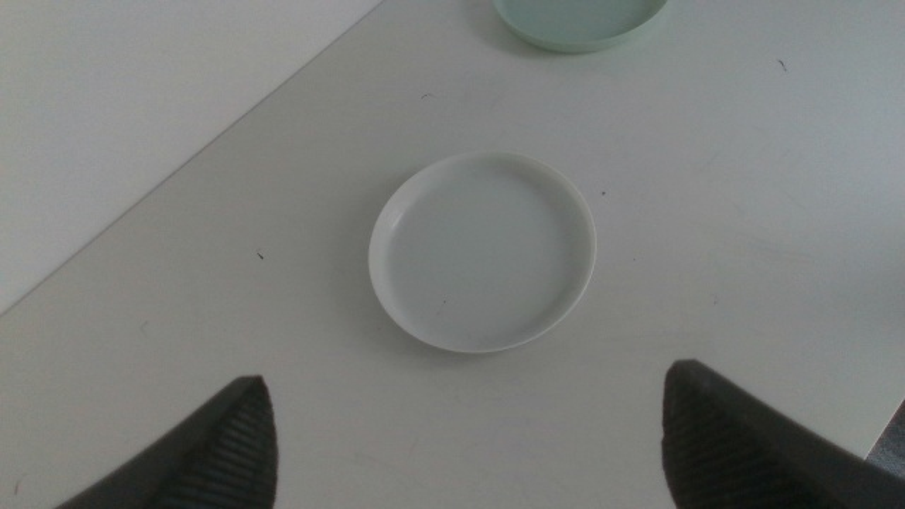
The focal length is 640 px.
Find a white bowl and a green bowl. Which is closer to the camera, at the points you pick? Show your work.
White bowl: at (480, 252), depth ≈ 55.0 cm
Green bowl: at (581, 20), depth ≈ 67.8 cm
Depths: 55.0 < 67.8
Closer to the camera: white bowl
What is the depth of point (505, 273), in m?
0.533
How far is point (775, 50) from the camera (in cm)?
61.3
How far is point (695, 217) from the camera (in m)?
0.536
